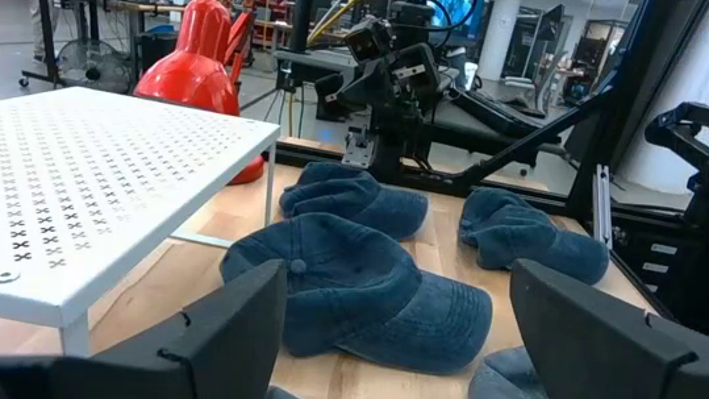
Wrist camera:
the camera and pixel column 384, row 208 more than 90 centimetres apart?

no

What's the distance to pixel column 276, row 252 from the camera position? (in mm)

It's roughly 456 millimetres from the lens.

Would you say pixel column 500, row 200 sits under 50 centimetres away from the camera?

no

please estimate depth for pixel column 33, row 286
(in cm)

Looks like 17.3 centimetres.

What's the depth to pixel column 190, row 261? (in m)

0.477 metres or so.

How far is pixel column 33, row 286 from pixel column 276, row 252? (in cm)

That's roughly 28.8 centimetres.

